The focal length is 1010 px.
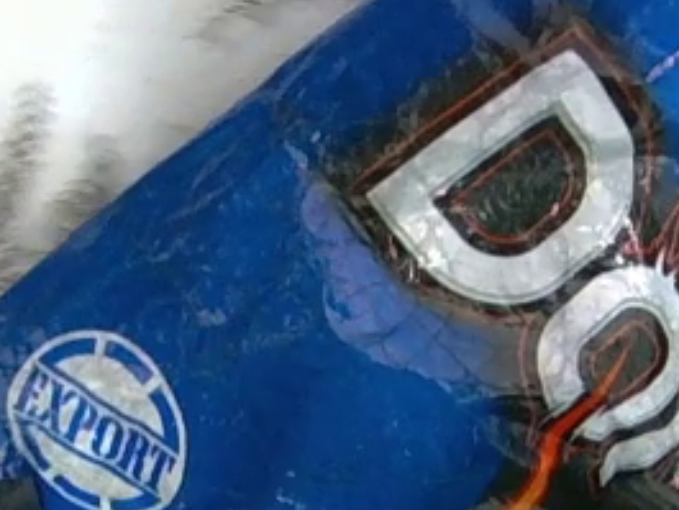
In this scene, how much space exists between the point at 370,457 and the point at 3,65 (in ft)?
0.27

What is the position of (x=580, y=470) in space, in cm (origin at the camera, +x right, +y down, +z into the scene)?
(3.1, 2.8, 12.8)

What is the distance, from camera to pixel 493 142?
124 millimetres

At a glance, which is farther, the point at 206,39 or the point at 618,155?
the point at 206,39

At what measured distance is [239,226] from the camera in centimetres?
12.9

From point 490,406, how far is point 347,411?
0.060 ft

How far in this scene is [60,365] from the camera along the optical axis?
132mm

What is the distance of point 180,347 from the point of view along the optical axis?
0.424 ft

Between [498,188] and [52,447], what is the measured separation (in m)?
0.07

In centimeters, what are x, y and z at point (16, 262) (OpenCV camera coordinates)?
(-5.1, 0.1, 15.7)

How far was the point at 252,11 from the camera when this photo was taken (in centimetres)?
15.7

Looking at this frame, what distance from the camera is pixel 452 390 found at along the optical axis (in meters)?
0.13

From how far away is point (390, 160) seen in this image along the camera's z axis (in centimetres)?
12.6

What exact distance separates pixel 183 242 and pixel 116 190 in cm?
3.1

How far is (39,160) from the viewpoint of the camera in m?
0.16

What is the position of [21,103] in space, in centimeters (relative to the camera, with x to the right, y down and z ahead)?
(-4.9, -2.3, 15.7)

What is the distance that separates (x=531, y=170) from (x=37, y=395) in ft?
0.23

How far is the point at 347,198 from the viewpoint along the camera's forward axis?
127 millimetres

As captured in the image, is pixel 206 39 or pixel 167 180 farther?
pixel 206 39
